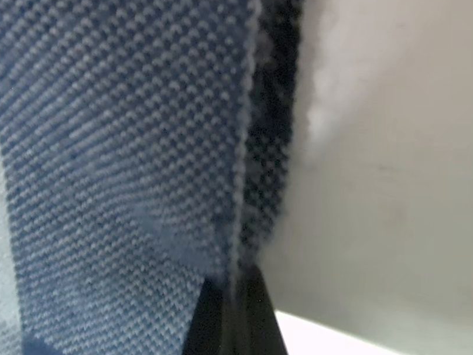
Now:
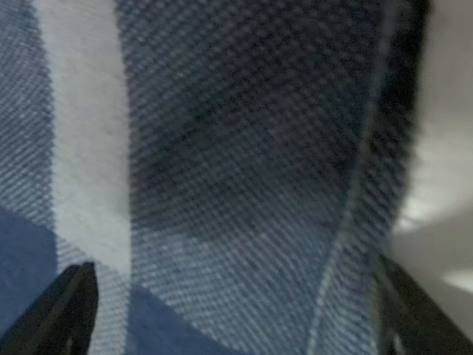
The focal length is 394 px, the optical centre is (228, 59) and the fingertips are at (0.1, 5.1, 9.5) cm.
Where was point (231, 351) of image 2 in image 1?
out of view
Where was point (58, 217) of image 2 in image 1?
out of view
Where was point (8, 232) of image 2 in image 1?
out of view
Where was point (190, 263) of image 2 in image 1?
[86, 305]
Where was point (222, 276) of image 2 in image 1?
[123, 311]
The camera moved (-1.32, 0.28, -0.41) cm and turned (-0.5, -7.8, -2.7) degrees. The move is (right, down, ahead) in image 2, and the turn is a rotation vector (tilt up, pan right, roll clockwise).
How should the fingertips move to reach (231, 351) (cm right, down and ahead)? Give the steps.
In image 1: out of view, so can't triangulate
Depth by eye ≈ 10.4 cm
Right of the camera ≈ 0.1 cm
Down from the camera ≈ 7.2 cm
Offset = (right, down, depth) − fingertips = (0.1, 7.2, 10.4) − (0.1, 5.1, 9.5) = (0.0, 2.1, 0.9) cm
If I closed now, would that point be between the fingertips? no
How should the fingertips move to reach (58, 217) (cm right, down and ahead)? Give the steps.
In image 1: out of view, so can't triangulate
Depth by eye ≈ 12.3 cm
Right of the camera ≈ -5.3 cm
Down from the camera ≈ 4.6 cm
Offset = (right, down, depth) − fingertips = (-5.3, 4.6, 12.3) − (0.1, 5.1, 9.5) = (-5.4, -0.5, 2.8) cm
If I closed now, would that point be between the fingertips? no
